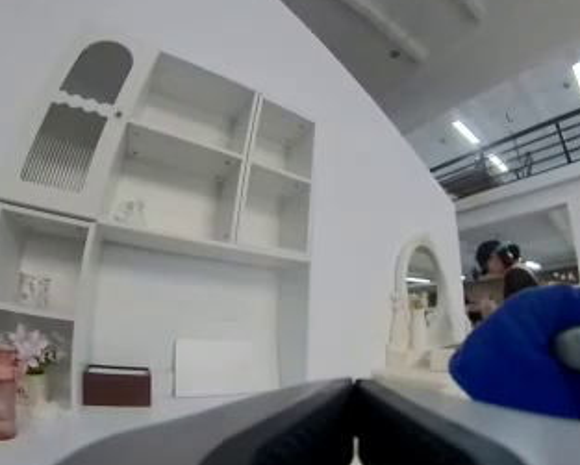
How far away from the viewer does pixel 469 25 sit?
3.762m

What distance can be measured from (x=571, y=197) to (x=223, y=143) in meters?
4.092

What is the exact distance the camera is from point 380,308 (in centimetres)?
149.1

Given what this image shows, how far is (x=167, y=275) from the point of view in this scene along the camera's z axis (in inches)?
39.39

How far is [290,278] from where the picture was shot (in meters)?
1.127

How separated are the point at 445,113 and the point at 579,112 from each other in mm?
2568

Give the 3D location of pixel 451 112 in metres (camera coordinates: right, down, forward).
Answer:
(3.221, -2.546, 4.857)

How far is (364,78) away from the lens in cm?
488.3

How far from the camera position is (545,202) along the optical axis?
2.792 meters

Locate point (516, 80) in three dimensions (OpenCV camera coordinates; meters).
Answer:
(4.346, -3.147, 4.021)

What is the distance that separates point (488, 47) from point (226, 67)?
5483 millimetres

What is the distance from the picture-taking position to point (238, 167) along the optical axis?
991 millimetres

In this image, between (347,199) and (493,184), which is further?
(493,184)

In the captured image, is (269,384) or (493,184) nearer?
(269,384)

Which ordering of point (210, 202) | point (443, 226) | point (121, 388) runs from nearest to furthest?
1. point (121, 388)
2. point (210, 202)
3. point (443, 226)

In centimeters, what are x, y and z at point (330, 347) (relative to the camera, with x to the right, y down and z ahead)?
(18.1, 54.6, 124.9)

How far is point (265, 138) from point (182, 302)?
32.62 inches

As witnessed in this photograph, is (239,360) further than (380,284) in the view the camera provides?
No

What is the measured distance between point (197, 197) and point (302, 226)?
0.435 m

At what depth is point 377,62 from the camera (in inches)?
184.94

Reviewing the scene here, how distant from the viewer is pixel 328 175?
147.8 cm

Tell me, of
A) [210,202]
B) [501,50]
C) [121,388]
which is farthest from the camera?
[501,50]

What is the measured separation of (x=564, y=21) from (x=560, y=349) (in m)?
6.752
